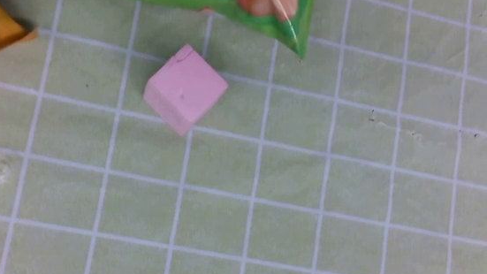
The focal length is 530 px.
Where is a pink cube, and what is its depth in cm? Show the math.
Location: (185, 88)
Edges: (159, 114), (208, 65)
Apparent size = sqrt((208 - 159)**2 + (114 - 65)**2) = 69 px
Actual size ~ 4.4 cm
Distance from the camera = focal length * actual size / apparent size = 530 * 4.4 / 69 = 33.8 cm
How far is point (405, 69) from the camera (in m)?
0.386
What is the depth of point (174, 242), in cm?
33.6
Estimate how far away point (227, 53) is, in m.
0.360
